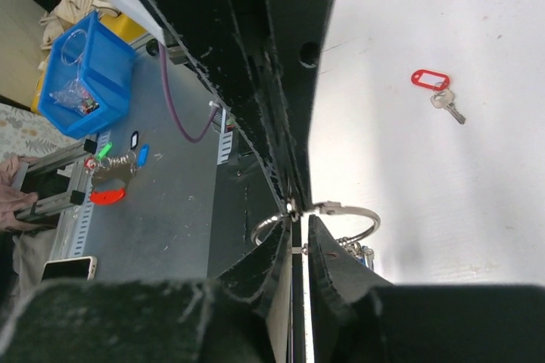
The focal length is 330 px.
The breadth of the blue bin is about 239 millimetres.
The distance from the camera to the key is 388 millimetres.
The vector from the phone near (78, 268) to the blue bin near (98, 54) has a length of 440 millimetres.
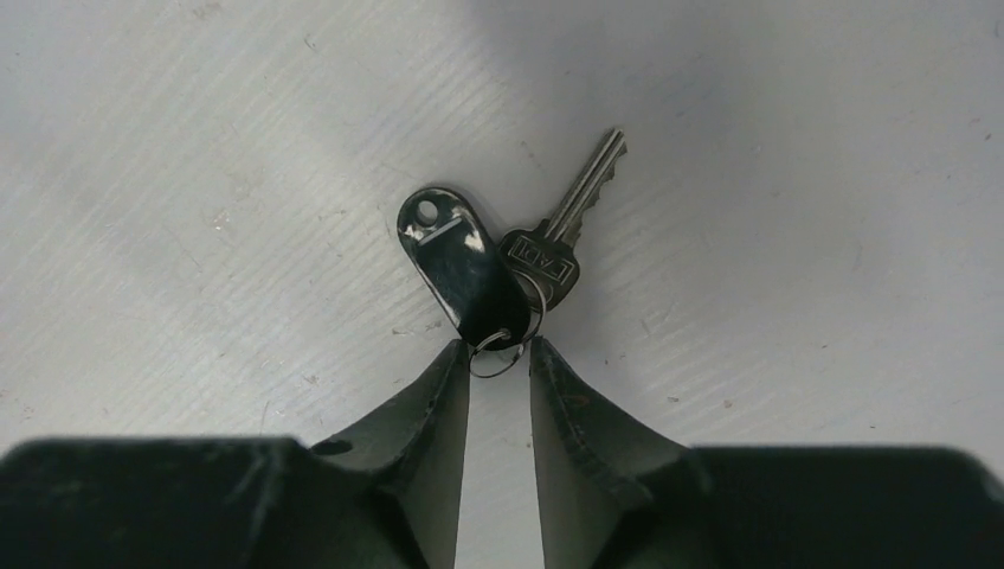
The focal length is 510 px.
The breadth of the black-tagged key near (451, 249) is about 21 millimetres.
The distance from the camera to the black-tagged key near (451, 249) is 136 millimetres.
